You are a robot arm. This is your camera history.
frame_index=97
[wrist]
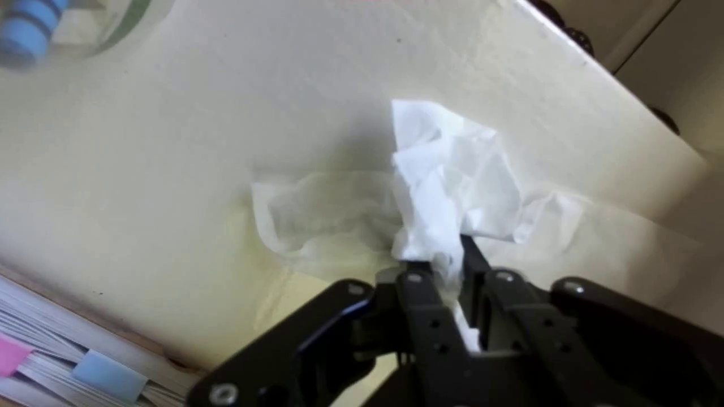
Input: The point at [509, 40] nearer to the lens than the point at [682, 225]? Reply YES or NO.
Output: YES.
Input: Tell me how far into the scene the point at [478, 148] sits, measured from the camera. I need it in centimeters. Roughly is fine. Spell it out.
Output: Fifteen centimetres.
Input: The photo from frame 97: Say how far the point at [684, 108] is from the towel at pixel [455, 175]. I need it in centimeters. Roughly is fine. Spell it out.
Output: Thirty-three centimetres.
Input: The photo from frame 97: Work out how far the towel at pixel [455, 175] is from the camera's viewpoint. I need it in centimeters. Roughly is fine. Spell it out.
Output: Fifteen centimetres.
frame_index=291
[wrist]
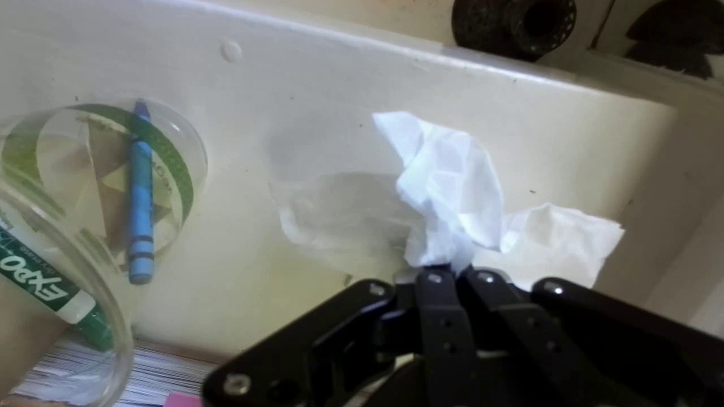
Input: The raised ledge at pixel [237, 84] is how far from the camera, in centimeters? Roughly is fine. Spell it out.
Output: Seventeen centimetres.
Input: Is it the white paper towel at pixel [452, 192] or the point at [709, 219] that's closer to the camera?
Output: The white paper towel at pixel [452, 192].
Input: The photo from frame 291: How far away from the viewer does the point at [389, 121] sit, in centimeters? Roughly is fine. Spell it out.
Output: Fifteen centimetres.
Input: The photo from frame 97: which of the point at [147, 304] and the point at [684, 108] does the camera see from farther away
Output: The point at [684, 108].
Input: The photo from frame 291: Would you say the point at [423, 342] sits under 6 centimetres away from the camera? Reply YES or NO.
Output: NO.
